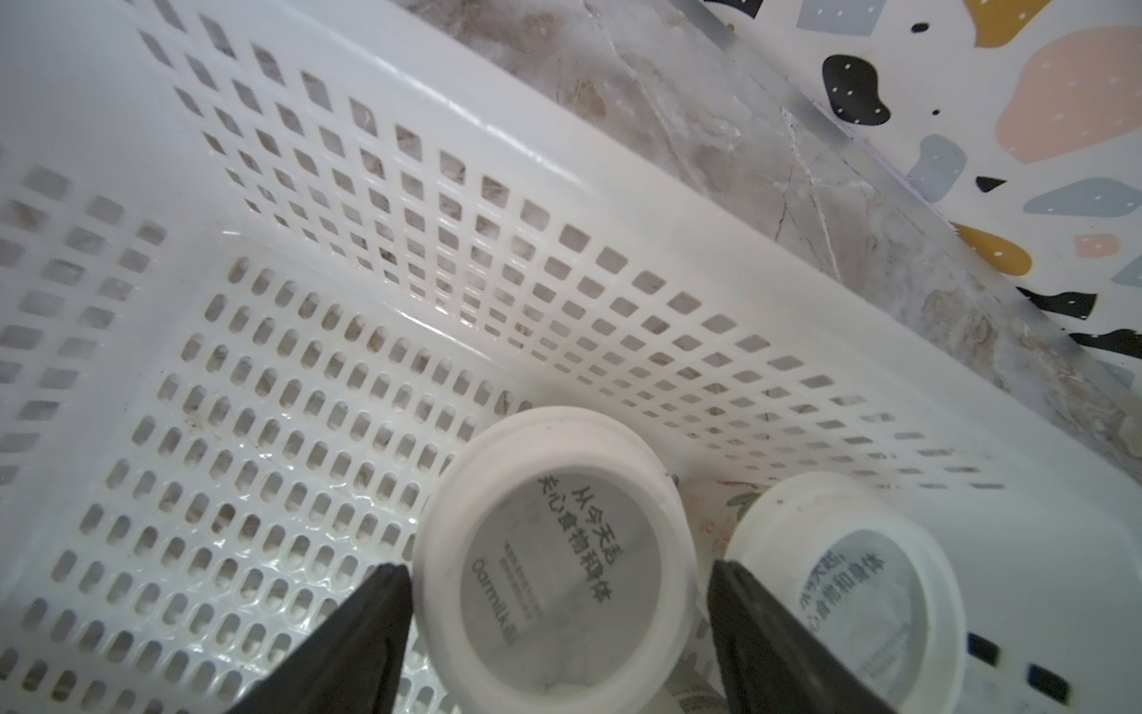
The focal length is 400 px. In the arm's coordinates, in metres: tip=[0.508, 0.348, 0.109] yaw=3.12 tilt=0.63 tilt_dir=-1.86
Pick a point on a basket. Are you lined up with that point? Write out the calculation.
Basket: at (557, 167)
Where the gripper would land, going straight down: (528, 508)
Error right in the image: about -0.007 m (measured parallel to the ground, though from here the point appears right of the landing spot)
Error up in the image: about 0.084 m
Image right, in the arm's axes = (cos(yaw), sin(yaw)) = (cos(3.12), sin(3.12)) = (-1.000, 0.022)
Image up, in the arm's axes = (-sin(yaw), cos(yaw)) = (-0.022, -1.000)
Move = error right * image right + error up * image up = -0.007 * (-1.000, 0.022) + 0.084 * (-0.022, -1.000) = (0.005, -0.084) m
Goal = tip + move = (0.508, 0.348) + (0.005, -0.084) = (0.513, 0.264) m
Distance to move = sqrt(0.005^2 + (-0.084)^2) = 0.084 m
Lined up (within 0.02 m)? 0.084 >= 0.02, so no
